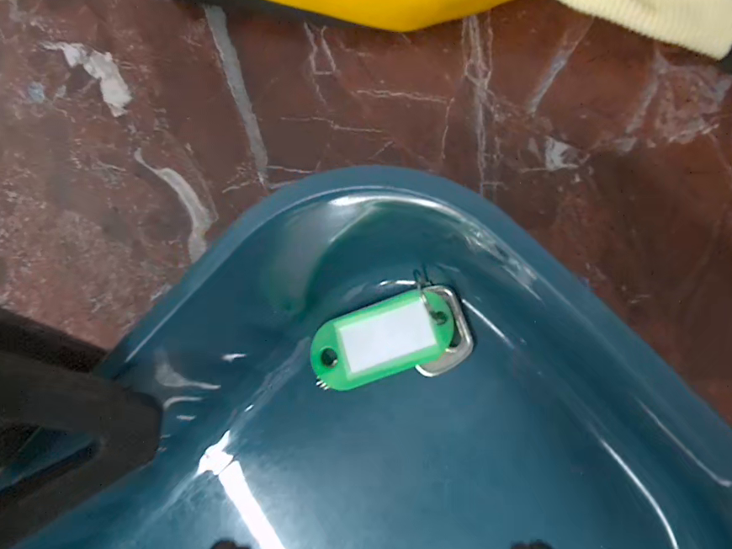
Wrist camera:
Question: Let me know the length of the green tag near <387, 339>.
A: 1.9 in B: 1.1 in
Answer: A

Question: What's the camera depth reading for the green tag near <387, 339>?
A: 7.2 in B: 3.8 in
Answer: A

